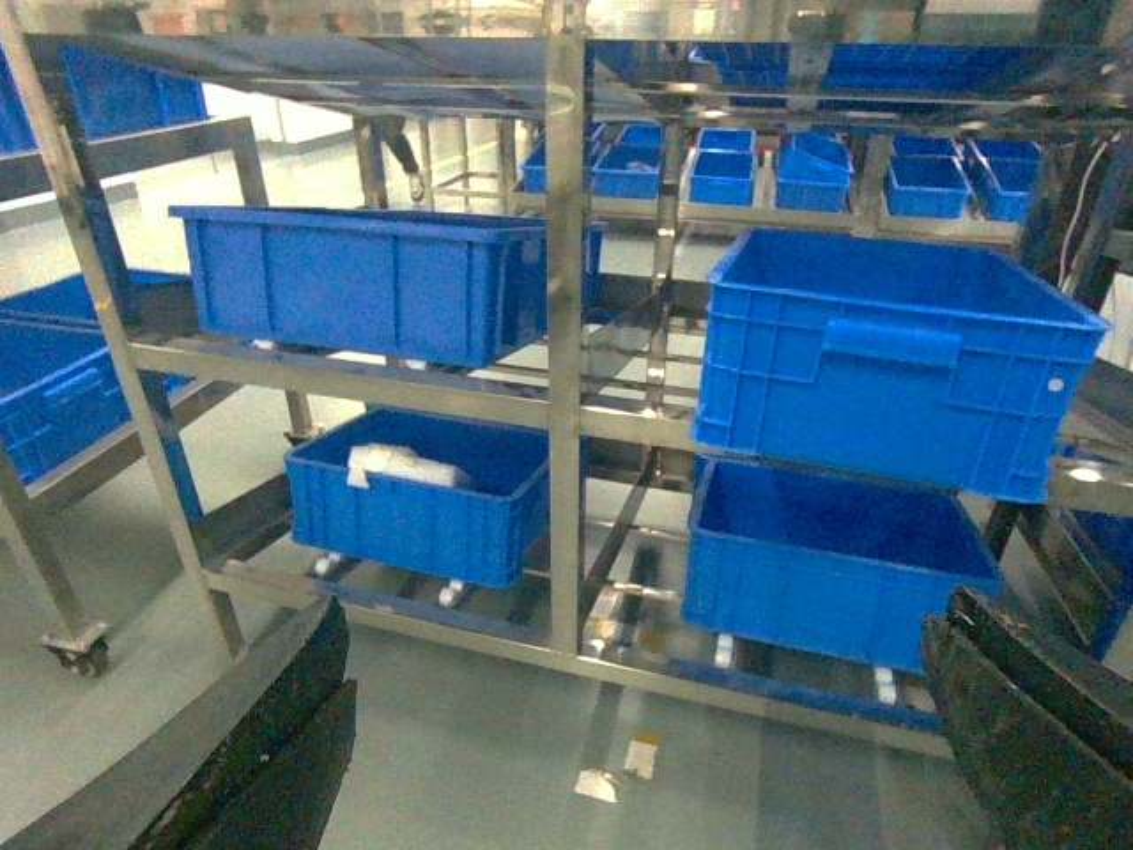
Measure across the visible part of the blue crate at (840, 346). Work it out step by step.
Physical size ~ 31.1 cm
Endpoints: (709, 323), (1075, 389)
Apparent size = sqrt((1075 - 709)**2 + (389 - 323)**2) = 372 px
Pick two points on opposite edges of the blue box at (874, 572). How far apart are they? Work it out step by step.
Physical size ~ 41.7 cm
Endpoints: (691, 542), (996, 593)
Apparent size = sqrt((996 - 691)**2 + (593 - 542)**2) = 309 px
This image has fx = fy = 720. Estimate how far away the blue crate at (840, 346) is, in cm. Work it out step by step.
Depth = focal length * physical size / apparent size = 720 * 31.1 / 372 = 60.2 cm
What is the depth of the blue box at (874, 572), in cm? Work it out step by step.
Depth = focal length * physical size / apparent size = 720 * 41.7 / 309 = 97.2 cm
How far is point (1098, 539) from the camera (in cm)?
119.3
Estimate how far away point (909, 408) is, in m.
0.64
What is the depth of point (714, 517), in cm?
128.9
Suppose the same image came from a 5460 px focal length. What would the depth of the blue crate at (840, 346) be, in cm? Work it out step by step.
Depth = focal length * physical size / apparent size = 5460 * 31.1 / 372 = 456.5 cm
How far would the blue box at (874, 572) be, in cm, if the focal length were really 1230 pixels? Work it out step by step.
Depth = focal length * physical size / apparent size = 1230 * 41.7 / 309 = 166.0 cm
